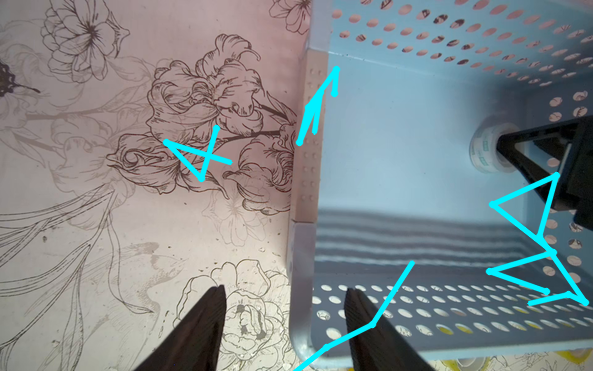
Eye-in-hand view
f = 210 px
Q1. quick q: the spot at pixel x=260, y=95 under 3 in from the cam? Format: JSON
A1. {"result": false}

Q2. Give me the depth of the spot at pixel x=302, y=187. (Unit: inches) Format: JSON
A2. {"result_in": 3.9}

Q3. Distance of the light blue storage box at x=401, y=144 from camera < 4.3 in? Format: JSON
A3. {"result": false}

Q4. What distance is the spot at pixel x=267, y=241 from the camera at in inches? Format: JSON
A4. {"result_in": 7.0}

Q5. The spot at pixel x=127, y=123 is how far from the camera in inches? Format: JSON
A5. {"result_in": 6.3}

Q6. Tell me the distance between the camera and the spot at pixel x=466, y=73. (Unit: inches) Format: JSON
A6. {"result_in": 7.9}

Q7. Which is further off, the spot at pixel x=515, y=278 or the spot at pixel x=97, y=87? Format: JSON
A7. {"result": "spot at pixel x=515, y=278"}

